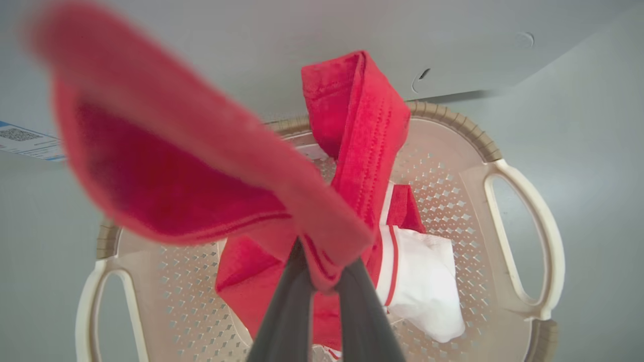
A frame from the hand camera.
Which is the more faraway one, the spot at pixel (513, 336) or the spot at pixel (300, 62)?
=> spot at pixel (300, 62)
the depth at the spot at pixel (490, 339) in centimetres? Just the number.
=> 13.4
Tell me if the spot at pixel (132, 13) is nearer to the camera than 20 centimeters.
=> Yes.
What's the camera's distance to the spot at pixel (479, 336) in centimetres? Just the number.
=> 13.9
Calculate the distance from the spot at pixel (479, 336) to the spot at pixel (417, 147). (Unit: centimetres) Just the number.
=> 11.7
